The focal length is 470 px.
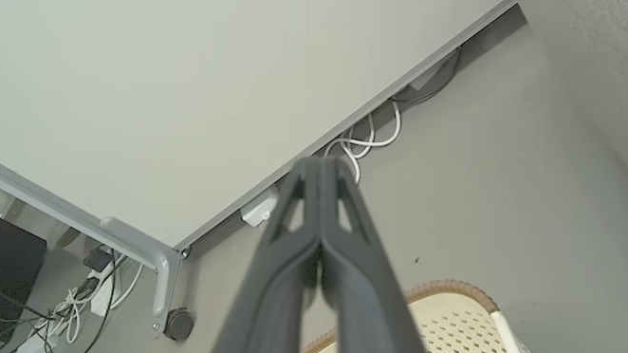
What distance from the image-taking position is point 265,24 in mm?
730

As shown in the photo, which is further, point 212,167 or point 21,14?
point 212,167

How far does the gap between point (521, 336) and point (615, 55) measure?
1.196 ft

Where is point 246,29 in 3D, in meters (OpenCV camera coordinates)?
(-0.110, -0.236, 0.735)

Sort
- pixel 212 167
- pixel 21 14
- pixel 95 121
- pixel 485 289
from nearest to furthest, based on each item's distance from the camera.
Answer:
pixel 485 289 → pixel 21 14 → pixel 95 121 → pixel 212 167

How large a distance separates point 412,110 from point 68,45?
0.60 metres

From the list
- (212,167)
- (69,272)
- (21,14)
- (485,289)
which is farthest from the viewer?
(69,272)

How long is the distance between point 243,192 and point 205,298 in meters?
0.25

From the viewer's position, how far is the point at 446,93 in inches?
32.75

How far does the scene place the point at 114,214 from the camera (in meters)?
0.99

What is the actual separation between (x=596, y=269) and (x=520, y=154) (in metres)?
0.20

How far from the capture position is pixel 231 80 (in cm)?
79.6

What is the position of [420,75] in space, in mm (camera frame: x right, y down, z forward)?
(199, -190, 859)

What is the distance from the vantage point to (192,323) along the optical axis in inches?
39.37

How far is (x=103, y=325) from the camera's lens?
130.2 cm

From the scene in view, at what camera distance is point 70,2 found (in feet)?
2.25

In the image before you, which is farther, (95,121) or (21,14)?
(95,121)

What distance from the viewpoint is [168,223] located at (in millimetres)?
1024

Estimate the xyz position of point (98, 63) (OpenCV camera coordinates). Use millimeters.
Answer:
(-355, -186, 756)

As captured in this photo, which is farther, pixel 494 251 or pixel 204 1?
pixel 204 1

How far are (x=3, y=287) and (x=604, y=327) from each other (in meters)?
2.12

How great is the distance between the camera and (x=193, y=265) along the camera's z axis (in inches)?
44.90

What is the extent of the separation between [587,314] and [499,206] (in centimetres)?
18.2
